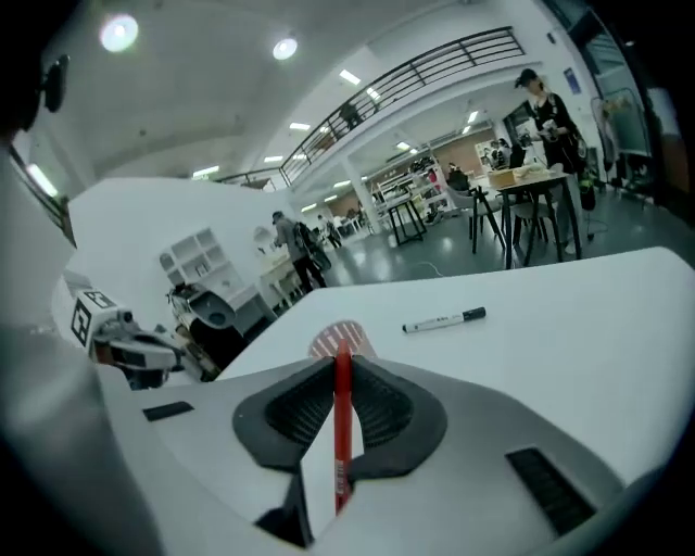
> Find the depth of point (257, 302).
262 centimeters
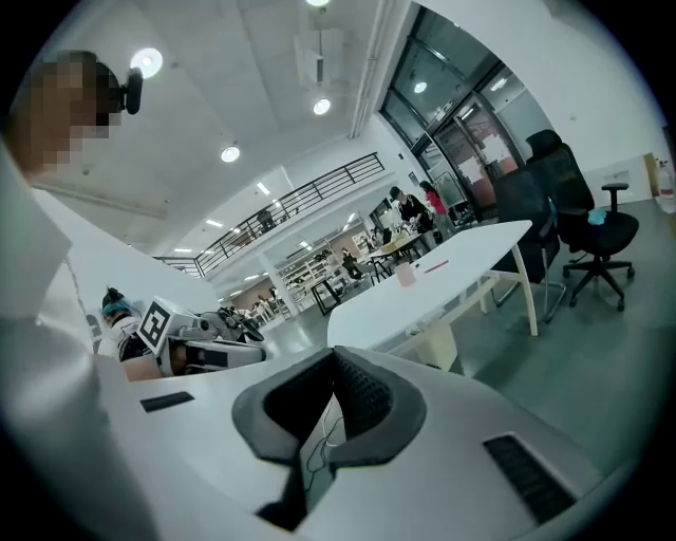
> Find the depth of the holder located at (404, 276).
77 centimeters
